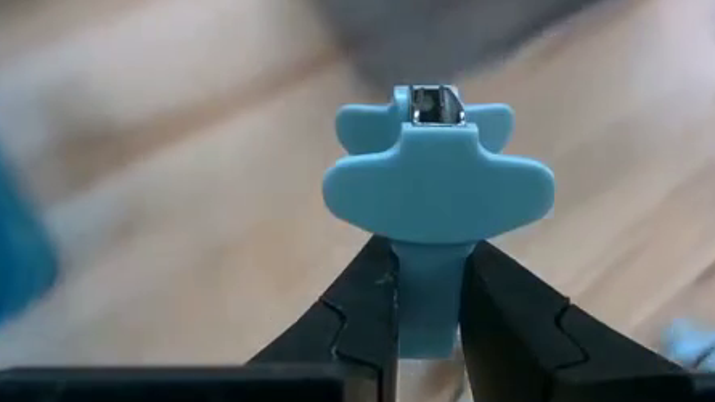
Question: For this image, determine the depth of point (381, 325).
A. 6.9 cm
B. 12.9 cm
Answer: A.

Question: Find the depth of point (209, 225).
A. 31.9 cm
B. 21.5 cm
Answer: B.

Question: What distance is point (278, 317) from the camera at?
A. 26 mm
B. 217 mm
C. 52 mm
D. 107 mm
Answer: B.

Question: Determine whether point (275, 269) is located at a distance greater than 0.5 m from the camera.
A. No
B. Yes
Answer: A.

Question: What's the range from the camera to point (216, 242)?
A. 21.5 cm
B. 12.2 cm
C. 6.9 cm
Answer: A.

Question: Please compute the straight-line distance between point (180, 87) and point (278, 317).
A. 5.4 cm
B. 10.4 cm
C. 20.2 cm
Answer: B.

